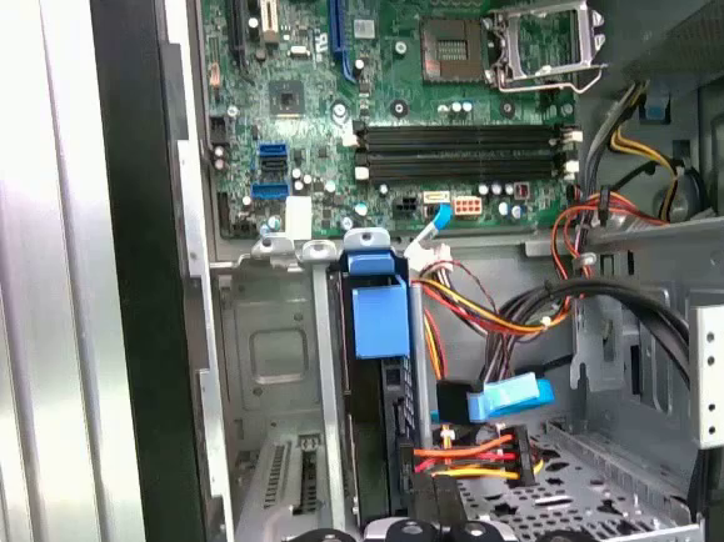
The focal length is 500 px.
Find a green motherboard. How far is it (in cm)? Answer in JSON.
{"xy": [306, 74], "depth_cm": 31.6}
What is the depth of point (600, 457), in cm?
29.0
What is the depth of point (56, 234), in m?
0.312
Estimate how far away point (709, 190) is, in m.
0.370
